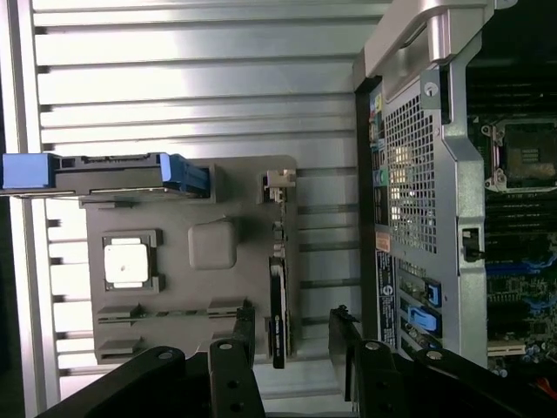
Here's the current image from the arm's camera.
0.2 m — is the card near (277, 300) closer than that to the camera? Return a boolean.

False

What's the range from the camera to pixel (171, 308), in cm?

35.6 cm.

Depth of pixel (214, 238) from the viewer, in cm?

21.7 cm.

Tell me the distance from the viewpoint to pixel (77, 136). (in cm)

35.9 cm.

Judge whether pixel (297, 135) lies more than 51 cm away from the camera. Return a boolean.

False

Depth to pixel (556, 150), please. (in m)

0.349 m.

